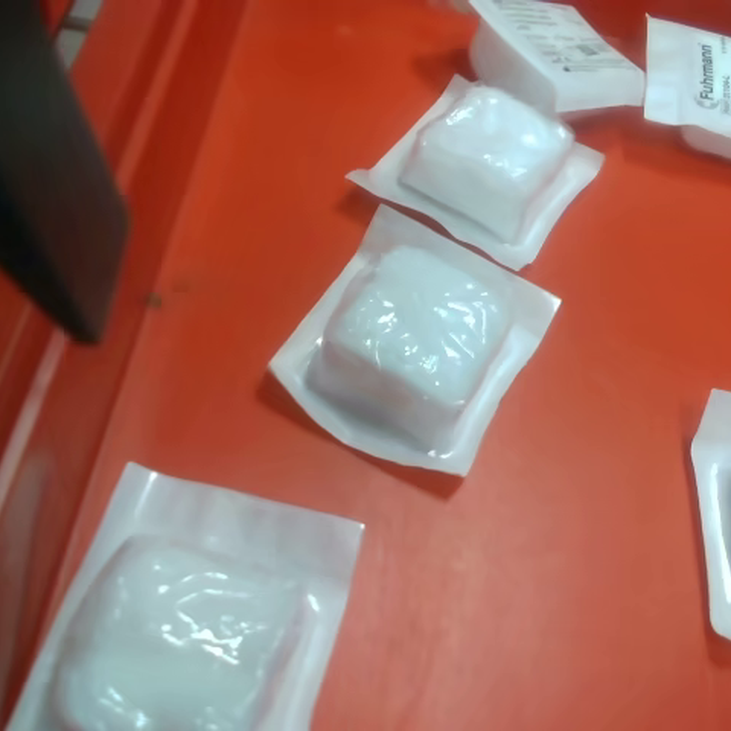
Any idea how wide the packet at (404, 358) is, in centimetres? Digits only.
6.8
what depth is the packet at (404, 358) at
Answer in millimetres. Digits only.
275
